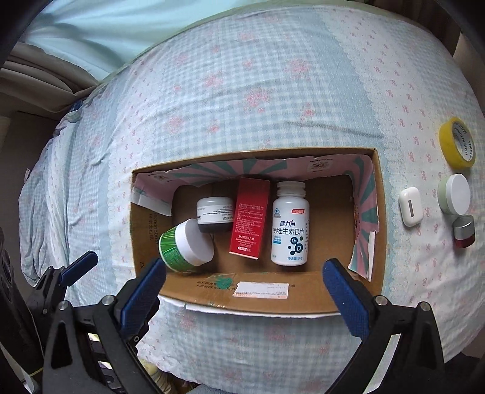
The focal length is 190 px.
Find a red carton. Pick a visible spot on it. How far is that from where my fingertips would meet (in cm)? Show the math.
Where the fingertips would meet: at (244, 258), depth ~ 12.9 cm
Red carton: at (250, 218), depth ~ 23.9 cm
Ahead = object depth - fingertip depth = 23.9 - 12.9 = 11.0 cm
Right of the fingertips ~ 0.9 cm
Down from the fingertips ~ -2.2 cm
Straight-line distance = sqrt(ahead**2 + right**2 + down**2) = sqrt(11.0**2 + 0.9**2 + (-2.2)**2) = 11.3 cm
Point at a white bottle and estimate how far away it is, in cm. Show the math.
Position in the image: (290, 224)
Opposite edges: (289, 266), (292, 181)
Span in the image = sqrt((292 - 289)**2 + (266 - 181)**2) = 85 px
Physical span ~ 10.5 cm
Distance = focal length * physical span / span in the image = 190 * 10.5 / 85 = 23.5 cm
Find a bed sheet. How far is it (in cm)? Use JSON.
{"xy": [242, 91], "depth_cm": 28.6}
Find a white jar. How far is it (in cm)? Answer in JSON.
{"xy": [214, 214], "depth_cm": 24.2}
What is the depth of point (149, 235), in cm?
25.8
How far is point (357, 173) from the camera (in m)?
0.195
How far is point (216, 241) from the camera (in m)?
0.289
